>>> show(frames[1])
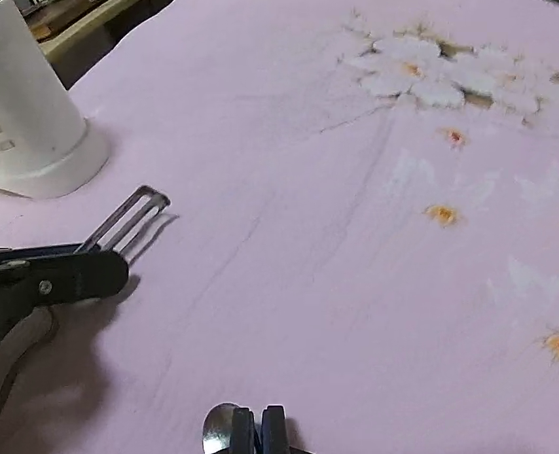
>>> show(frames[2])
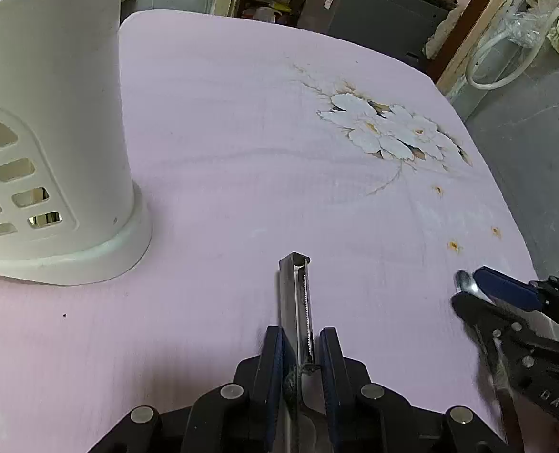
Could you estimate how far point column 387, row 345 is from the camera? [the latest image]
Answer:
0.133 m
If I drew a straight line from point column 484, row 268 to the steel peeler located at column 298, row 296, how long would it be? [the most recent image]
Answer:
0.147 m
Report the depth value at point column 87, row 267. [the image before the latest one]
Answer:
0.142 m
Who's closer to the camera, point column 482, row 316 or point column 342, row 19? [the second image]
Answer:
Point column 482, row 316
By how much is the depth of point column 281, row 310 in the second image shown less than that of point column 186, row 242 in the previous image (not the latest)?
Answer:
0.052 m
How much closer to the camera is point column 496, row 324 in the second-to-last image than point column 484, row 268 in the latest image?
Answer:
0.042 m
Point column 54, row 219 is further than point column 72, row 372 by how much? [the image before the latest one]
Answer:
0.074 m
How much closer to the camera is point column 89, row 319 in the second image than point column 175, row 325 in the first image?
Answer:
0.043 m
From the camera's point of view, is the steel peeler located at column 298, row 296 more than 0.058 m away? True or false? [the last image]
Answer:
True
